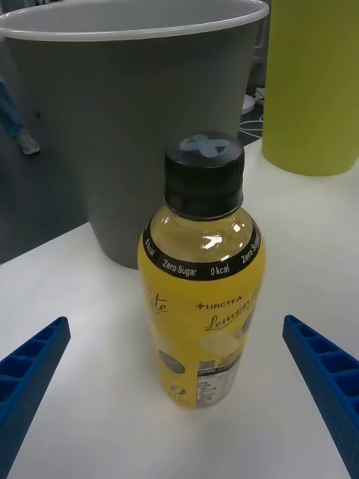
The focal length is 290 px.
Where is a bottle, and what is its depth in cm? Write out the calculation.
Location: (202, 299)
Endpoints: (143, 280), (265, 257)
Apparent size = √((265 - 143)² + (280 - 257)²) = 124 px
Physical size ≈ 5.7 cm
Depth = focal length × physical size / apparent size = 290 × 5.7 / 124 = 13.3 cm
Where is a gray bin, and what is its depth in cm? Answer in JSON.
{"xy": [127, 113], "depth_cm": 19.3}
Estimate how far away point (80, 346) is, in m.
0.27
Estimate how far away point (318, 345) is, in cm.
12.3
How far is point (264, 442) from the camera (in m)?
0.21
